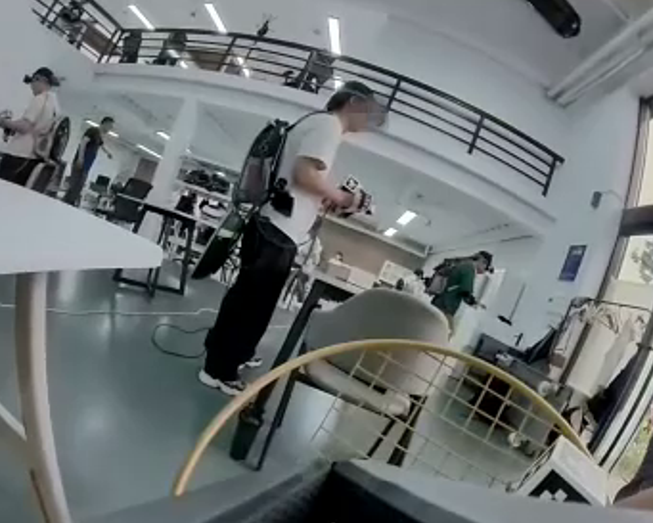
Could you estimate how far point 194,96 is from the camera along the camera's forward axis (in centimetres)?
407.9

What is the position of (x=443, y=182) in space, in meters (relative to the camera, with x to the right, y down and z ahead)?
(1.638, -1.153, 3.950)

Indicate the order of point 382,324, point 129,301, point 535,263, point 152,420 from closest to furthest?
point 382,324, point 152,420, point 129,301, point 535,263

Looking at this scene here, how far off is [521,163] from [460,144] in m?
1.053

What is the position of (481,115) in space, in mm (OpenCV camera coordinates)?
(2355, -2339, 4053)

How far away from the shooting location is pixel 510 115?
4071 mm

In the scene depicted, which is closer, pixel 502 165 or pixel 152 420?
pixel 152 420

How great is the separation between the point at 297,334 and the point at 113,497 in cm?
84.2

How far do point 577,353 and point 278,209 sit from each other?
11.322 ft

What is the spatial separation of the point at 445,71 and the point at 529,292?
3.655m

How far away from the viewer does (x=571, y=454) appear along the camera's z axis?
172mm

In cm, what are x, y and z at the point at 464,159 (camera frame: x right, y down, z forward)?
(189.3, -146.8, 379.1)

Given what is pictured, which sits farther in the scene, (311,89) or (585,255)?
(311,89)

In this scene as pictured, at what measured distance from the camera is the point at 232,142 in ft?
17.020

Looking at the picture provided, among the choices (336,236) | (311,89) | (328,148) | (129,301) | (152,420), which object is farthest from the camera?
(336,236)

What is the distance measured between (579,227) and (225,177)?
17.355ft

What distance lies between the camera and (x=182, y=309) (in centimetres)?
236.2

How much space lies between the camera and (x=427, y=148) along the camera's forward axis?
150.42 inches

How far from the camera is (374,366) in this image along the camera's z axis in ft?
2.523

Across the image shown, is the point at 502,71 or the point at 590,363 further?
the point at 502,71

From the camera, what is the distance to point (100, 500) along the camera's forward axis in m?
0.513

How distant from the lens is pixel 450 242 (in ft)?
18.336

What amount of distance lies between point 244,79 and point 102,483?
15.677 ft
